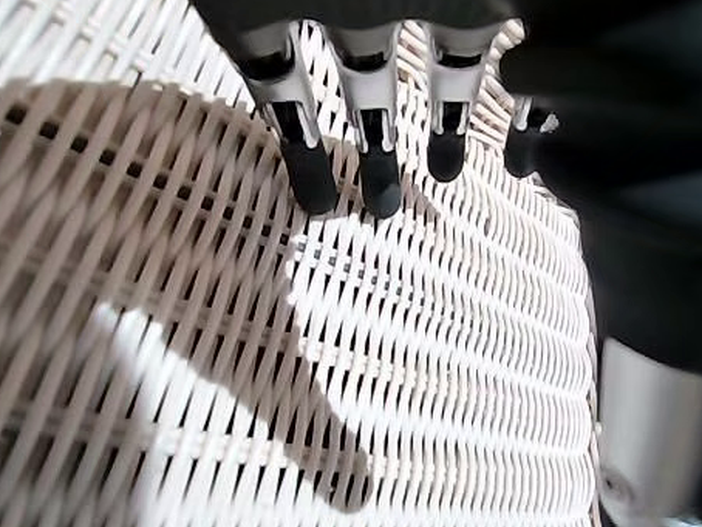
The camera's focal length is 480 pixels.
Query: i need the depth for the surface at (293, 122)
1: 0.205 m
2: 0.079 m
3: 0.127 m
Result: 3
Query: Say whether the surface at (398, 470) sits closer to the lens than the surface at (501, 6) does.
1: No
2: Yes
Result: 1
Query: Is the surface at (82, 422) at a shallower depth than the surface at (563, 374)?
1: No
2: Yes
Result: 2
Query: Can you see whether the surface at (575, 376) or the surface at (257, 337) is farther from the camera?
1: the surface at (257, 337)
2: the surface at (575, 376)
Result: 2
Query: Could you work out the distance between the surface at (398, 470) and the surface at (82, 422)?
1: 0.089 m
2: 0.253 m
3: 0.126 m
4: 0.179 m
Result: 1
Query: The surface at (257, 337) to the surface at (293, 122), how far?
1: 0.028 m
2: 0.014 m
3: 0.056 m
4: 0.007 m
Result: 3
